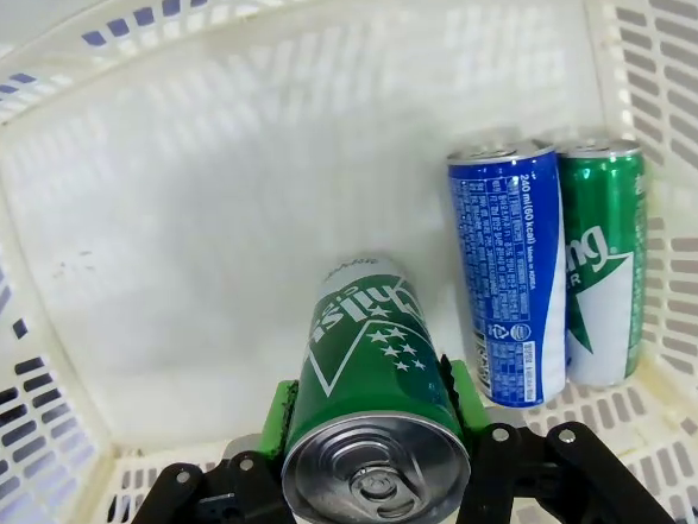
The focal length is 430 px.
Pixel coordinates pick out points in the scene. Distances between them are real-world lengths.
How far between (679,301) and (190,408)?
295mm

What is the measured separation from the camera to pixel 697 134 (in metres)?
0.139

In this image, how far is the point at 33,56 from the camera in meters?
0.116

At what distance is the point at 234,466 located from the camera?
0.097 meters

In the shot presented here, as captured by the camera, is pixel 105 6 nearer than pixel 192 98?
Yes

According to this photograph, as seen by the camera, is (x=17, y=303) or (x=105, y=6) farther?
(x=17, y=303)

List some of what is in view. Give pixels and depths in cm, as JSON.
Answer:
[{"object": "green can", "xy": [369, 376], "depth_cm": 11.4}]

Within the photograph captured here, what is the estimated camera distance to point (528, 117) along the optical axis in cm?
20.5

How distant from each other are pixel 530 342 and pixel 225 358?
170 mm

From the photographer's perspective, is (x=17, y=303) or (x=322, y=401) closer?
(x=322, y=401)

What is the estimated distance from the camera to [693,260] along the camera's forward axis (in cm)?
16.1

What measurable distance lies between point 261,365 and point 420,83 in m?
0.179

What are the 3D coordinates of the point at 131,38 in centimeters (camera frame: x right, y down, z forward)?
(-9.3, -9.7, 15.1)

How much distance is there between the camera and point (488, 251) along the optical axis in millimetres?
185

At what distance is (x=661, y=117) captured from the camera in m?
0.161

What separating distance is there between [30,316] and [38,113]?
12.4 centimetres

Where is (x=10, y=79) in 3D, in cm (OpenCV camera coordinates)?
(-13.6, -7.5, 12.3)

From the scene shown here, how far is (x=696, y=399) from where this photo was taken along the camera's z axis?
6.54 inches
